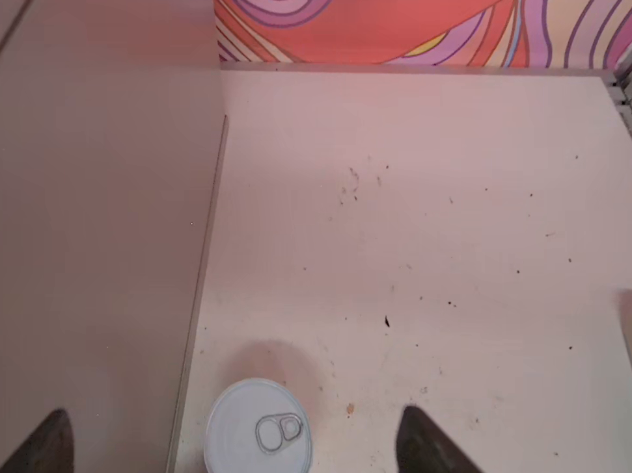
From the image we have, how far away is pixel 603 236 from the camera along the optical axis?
0.491m

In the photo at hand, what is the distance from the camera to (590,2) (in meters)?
0.556

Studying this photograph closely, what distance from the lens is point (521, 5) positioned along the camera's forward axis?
21.86 inches

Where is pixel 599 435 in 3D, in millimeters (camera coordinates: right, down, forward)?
(209, 139, 406)

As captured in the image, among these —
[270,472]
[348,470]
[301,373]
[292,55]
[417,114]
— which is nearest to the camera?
[270,472]

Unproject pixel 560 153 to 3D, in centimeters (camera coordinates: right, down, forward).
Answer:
(26.1, -9.0, 53.9)

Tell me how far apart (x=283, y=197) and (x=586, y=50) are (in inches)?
17.16

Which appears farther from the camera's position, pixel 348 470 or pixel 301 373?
pixel 301 373

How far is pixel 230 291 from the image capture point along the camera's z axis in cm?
42.3

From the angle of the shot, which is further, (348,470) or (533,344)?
(533,344)

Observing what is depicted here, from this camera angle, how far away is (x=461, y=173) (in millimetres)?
514

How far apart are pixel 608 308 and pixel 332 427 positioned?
0.877ft

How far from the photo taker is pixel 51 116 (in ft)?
0.405

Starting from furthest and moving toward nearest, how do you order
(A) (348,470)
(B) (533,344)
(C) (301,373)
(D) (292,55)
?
(D) (292,55), (B) (533,344), (C) (301,373), (A) (348,470)

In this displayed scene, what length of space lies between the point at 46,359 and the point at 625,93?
710 mm

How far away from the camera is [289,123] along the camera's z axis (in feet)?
1.738

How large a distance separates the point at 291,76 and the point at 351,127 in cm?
11.1

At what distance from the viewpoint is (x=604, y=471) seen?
1.296 feet

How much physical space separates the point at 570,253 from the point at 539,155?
0.112 metres

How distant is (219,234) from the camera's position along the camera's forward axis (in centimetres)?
45.0

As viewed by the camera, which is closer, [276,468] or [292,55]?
[276,468]

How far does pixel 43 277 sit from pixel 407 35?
55.8 cm

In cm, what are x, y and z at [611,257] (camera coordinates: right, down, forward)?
(27.0, 1.4, 48.2)
